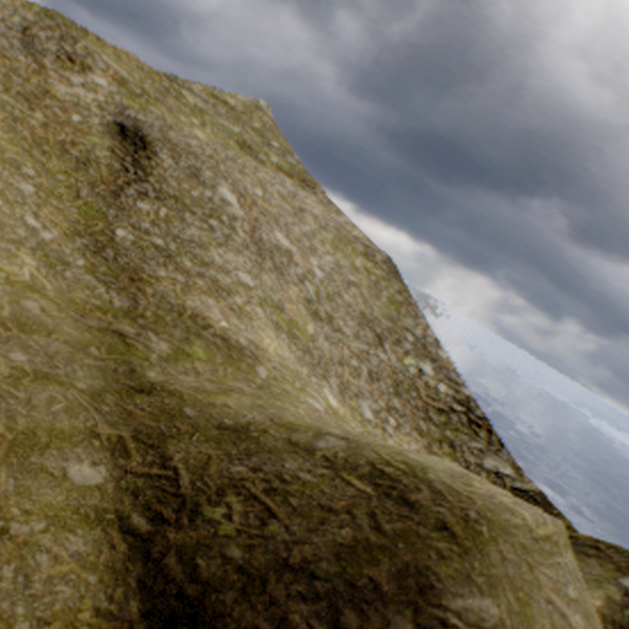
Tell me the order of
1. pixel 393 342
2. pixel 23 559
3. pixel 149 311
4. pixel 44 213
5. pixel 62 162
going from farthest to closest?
1. pixel 393 342
2. pixel 62 162
3. pixel 44 213
4. pixel 149 311
5. pixel 23 559

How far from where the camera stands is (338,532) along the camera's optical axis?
18746 mm

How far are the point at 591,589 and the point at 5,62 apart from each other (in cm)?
4254

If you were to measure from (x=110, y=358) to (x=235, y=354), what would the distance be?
230 inches

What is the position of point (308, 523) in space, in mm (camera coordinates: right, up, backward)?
(-235, -5425, -18897)

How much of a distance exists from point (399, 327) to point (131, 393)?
31.9 m

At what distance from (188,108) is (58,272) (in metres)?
36.7

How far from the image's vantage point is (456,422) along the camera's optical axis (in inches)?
1903

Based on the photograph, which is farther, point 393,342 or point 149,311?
point 393,342

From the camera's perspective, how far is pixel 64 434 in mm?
19857

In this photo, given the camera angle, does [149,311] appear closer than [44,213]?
Yes

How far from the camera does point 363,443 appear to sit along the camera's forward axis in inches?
909

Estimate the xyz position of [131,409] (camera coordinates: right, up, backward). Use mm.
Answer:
(-5950, -3060, -22713)

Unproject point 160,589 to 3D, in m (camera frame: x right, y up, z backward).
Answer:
(-3.65, -6.54, -16.51)

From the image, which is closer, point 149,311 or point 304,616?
point 304,616

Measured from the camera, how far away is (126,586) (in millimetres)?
16340

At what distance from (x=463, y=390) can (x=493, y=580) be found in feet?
107

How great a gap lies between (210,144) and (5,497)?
4076 centimetres

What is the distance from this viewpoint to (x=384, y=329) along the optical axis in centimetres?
5114

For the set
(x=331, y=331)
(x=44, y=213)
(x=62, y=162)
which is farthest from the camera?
(x=331, y=331)

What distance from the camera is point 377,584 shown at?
17.6 metres

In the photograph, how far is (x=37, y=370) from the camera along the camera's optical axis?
2214 centimetres

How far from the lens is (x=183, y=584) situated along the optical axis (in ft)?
54.7
